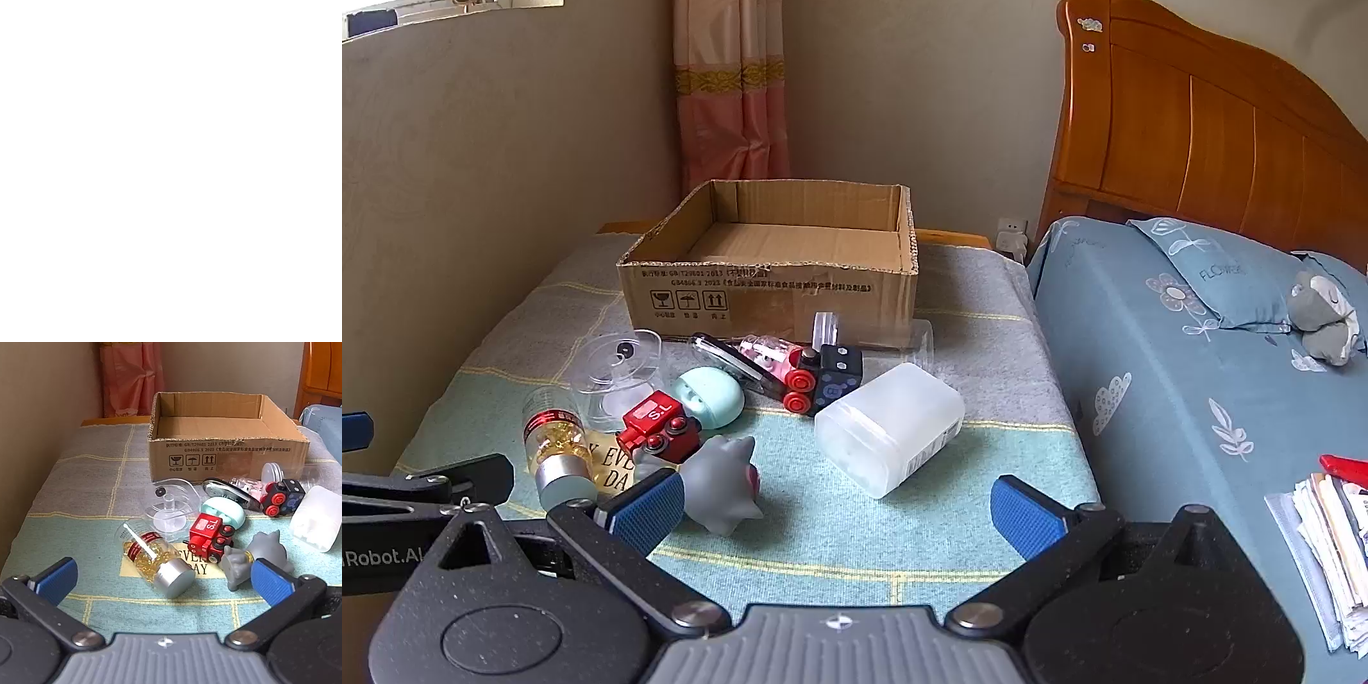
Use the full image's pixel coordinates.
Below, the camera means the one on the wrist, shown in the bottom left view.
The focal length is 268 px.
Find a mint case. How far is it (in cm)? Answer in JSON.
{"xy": [225, 511], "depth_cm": 33.4}
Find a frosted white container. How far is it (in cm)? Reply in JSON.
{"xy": [317, 523], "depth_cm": 29.1}
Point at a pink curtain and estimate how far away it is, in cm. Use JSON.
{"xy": [129, 346], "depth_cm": 82.3}
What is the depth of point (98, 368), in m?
0.930
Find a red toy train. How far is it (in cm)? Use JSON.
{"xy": [211, 536], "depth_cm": 29.4}
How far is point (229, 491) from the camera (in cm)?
35.0
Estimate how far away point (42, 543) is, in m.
0.323
